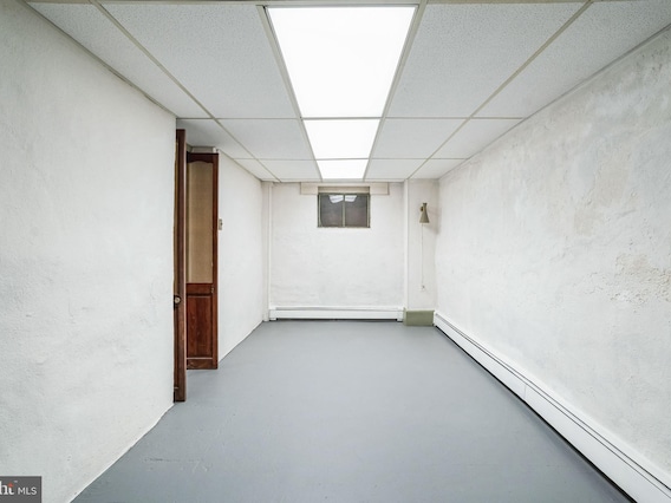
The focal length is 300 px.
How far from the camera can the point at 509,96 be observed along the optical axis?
7.20 ft

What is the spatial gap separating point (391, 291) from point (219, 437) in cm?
404

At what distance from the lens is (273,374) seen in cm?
337

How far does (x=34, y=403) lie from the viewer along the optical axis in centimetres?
148

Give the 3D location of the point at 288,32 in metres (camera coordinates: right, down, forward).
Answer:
(-0.24, -1.14, 1.58)

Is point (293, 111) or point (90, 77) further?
point (293, 111)

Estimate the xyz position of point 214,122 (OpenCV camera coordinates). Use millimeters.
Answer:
(-1090, -1163, 2734)

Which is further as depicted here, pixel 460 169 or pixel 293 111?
pixel 460 169

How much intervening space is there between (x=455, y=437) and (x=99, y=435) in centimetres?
239

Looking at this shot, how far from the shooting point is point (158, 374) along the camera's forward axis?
2.46m

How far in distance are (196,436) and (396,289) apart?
416 centimetres

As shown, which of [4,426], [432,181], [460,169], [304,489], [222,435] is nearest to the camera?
[4,426]

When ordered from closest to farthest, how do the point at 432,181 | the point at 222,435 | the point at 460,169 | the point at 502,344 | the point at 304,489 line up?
1. the point at 304,489
2. the point at 222,435
3. the point at 502,344
4. the point at 460,169
5. the point at 432,181

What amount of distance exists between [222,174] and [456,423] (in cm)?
368

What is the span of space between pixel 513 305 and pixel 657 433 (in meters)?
1.47

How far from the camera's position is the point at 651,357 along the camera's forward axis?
1613 millimetres

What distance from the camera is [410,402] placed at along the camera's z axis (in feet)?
9.12

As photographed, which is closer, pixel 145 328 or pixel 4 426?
pixel 4 426

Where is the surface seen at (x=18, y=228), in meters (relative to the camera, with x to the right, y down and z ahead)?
(-1.47, -0.11, 1.41)

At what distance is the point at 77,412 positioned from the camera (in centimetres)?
172

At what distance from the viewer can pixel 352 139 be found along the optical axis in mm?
3214

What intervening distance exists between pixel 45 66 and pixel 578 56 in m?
2.85

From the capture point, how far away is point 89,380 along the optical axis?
1800 millimetres
